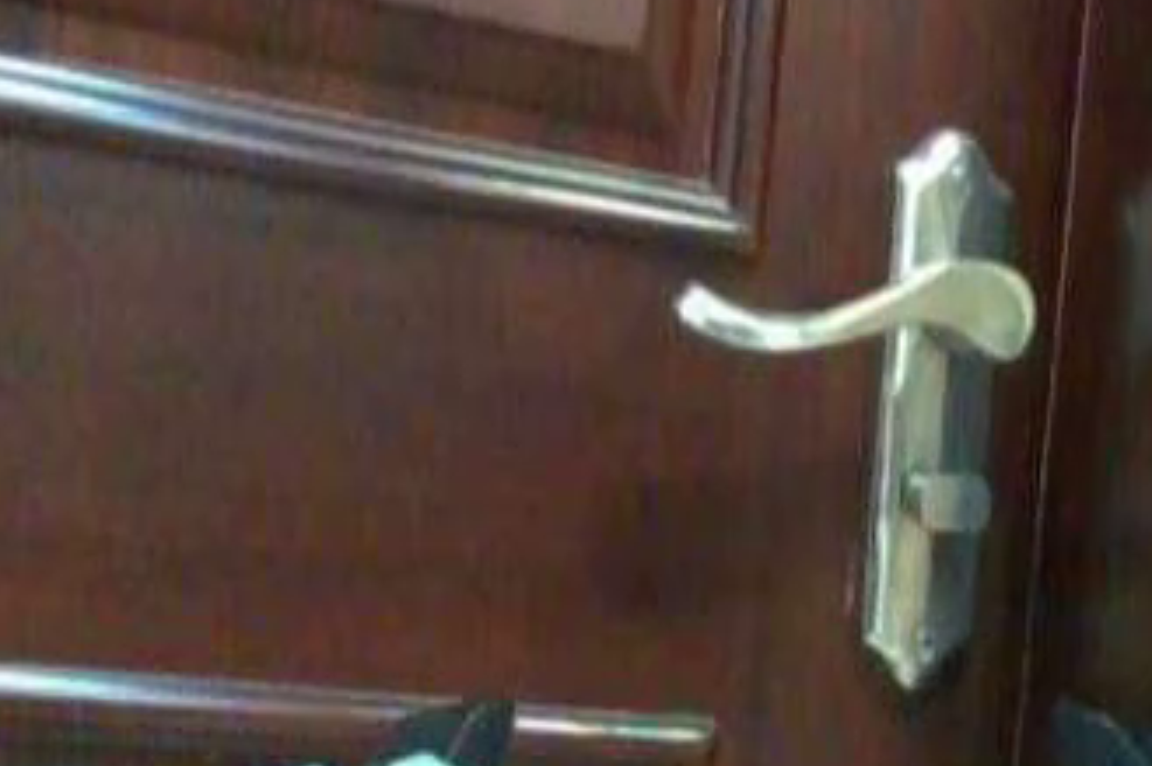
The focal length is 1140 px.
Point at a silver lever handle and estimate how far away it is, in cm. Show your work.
Location: (975, 302)
Edge pixels: (677, 309), (1034, 309)
Size in pixels = 1034 - 677 = 357 px
True size ≈ 11.8 cm
Distance = focal length * true size / size in pixels = 1140 * 11.8 / 357 = 37.7 cm
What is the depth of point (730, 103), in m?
0.399
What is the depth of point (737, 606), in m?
0.403
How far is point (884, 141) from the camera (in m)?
0.412
